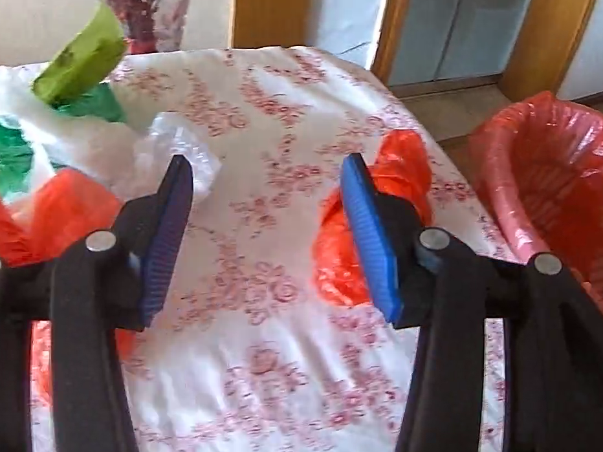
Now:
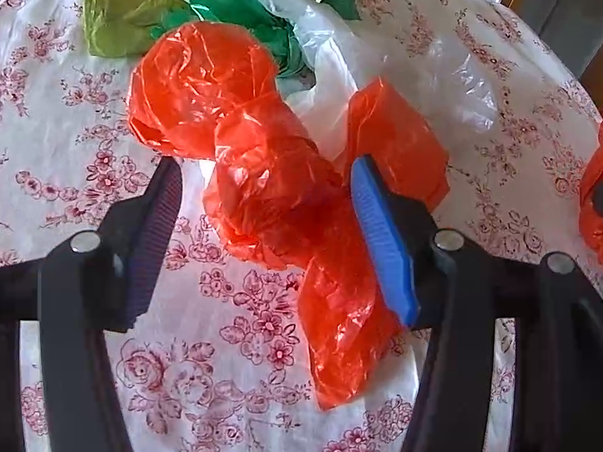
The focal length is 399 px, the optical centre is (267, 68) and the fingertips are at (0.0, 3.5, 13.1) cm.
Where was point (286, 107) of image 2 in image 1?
out of view
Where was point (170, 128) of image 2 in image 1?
out of view
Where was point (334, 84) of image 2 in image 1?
[40, 177]
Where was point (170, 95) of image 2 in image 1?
out of view
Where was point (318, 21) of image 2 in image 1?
[30, 130]
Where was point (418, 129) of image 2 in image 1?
[105, 204]
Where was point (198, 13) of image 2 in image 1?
out of view
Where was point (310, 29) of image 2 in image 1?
[27, 137]
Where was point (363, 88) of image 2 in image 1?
[51, 180]
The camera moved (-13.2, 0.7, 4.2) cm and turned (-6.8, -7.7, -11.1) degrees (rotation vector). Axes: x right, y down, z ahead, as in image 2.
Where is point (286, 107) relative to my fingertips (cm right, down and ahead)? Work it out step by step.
Same point in image 1: out of view, so can't triangulate
Depth by eye ≈ 14.1 cm
Right of the camera = (x - centre x) · depth / focal length = (286 - 267) · 14.1 / 399 = 0.7 cm
Down from the camera = (y - centre y) · depth / focal length = (107 - 68) · 14.1 / 399 = 1.4 cm
From the fingertips = (right, down, depth) - fingertips = (0.7, 1.4, 14.1) - (0.0, 3.5, 13.1) = (0.7, -2.1, 1.0) cm
Between the fingers? no
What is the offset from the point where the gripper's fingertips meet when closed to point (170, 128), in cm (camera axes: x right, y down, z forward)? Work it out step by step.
Same point in image 1: out of view, so can't triangulate
Depth by eye ≈ 13.5 cm
Right of the camera = (x - centre x) · depth / focal length = (170 - 267) · 13.5 / 399 = -3.3 cm
Down from the camera = (y - centre y) · depth / focal length = (128 - 68) · 13.5 / 399 = 2.0 cm
From the fingertips = (right, down, depth) - fingertips = (-3.3, 2.0, 13.5) - (0.0, 3.5, 13.1) = (-3.3, -1.5, 0.4) cm
Between the fingers? maybe
